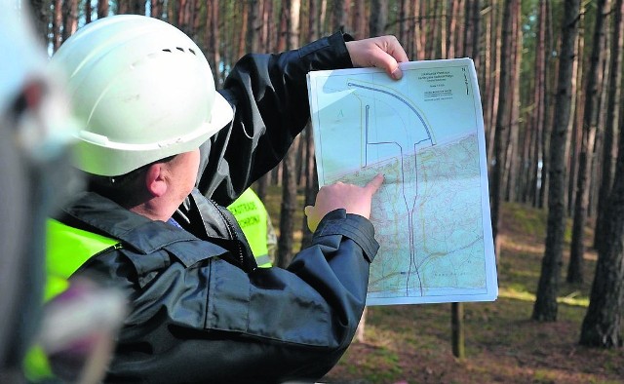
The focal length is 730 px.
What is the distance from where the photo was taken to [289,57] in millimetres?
2352

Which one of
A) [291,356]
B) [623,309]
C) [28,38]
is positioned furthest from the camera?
[623,309]

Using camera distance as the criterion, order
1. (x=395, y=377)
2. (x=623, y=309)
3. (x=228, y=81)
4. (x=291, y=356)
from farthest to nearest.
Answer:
1. (x=623, y=309)
2. (x=395, y=377)
3. (x=228, y=81)
4. (x=291, y=356)

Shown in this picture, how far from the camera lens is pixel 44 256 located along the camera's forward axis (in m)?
0.55

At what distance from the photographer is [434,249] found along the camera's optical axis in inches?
81.5

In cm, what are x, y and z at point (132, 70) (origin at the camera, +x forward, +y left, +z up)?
(150, 37, 25)

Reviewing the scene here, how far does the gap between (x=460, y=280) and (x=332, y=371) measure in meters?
5.55

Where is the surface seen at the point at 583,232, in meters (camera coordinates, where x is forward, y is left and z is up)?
(14.16, -5.25, -0.78)

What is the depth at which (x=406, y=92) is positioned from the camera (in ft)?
6.96

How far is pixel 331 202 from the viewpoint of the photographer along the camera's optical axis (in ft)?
6.17

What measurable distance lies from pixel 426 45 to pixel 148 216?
2528 cm

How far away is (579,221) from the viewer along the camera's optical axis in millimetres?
13961

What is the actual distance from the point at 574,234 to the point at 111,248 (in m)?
13.9

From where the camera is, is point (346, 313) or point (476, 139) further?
point (476, 139)

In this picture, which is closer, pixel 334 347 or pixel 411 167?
pixel 334 347

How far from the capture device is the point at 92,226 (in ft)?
4.83

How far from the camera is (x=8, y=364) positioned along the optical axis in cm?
55

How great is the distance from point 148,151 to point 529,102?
32.6m

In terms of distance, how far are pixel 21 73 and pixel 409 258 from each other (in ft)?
5.35

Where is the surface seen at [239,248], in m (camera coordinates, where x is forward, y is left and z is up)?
(1.81, 0.18, -0.14)

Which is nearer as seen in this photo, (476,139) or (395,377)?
(476,139)

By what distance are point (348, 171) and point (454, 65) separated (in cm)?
43

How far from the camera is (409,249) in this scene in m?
2.05
